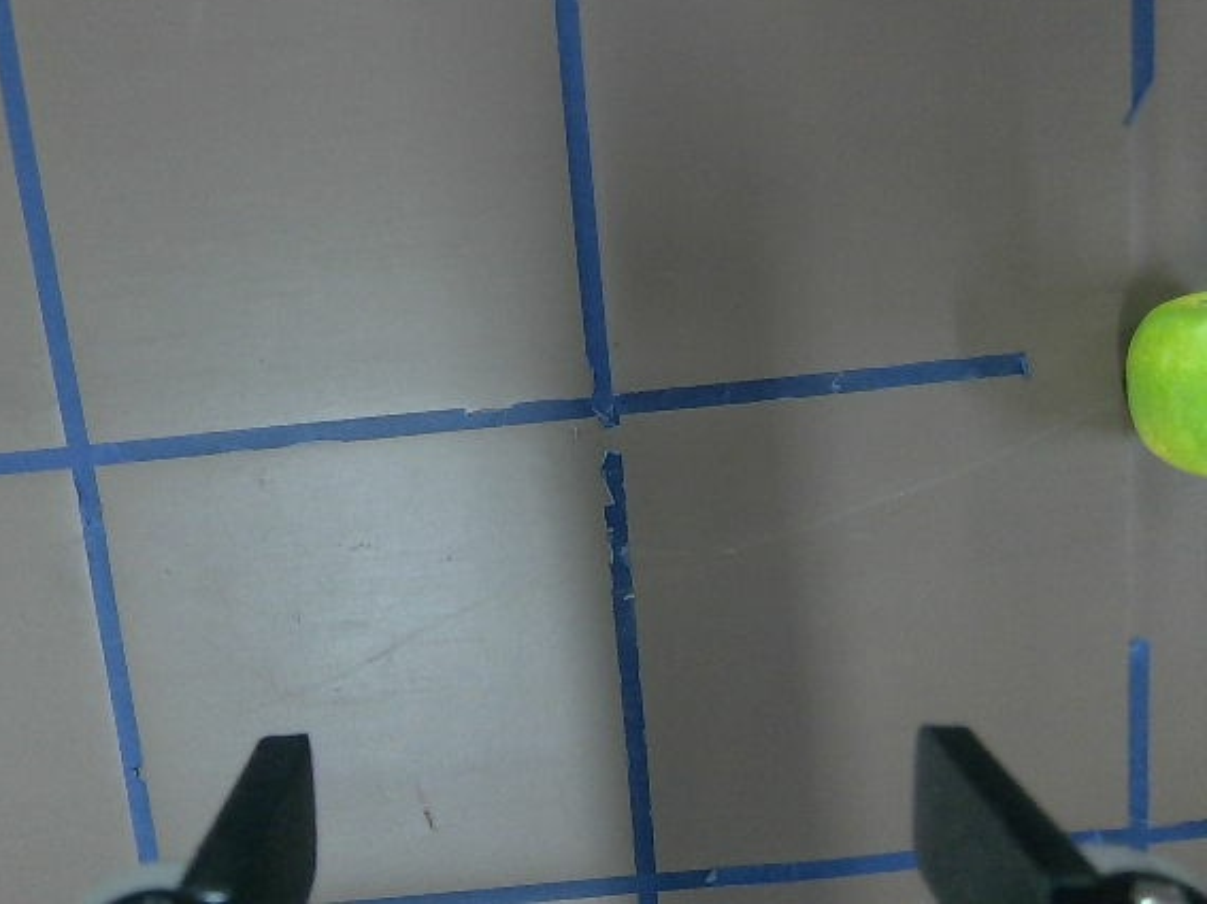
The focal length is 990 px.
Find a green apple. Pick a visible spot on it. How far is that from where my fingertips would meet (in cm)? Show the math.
Where the fingertips would meet: pixel (608, 751), depth ≈ 16.0 cm
Green apple: pixel (1167, 356), depth ≈ 40.2 cm
Ahead = object depth − fingertip depth = 40.2 − 16.0 = 24.2 cm
Right of the fingertips ≈ 24.7 cm
Down from the fingertips ≈ -7.4 cm
Distance = √(ahead² + right² + down²) = √(24.2² + 24.7² + (-7.4)²) = 35.4 cm
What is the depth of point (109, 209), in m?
0.43
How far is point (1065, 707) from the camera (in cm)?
47.1
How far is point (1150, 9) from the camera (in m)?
0.42
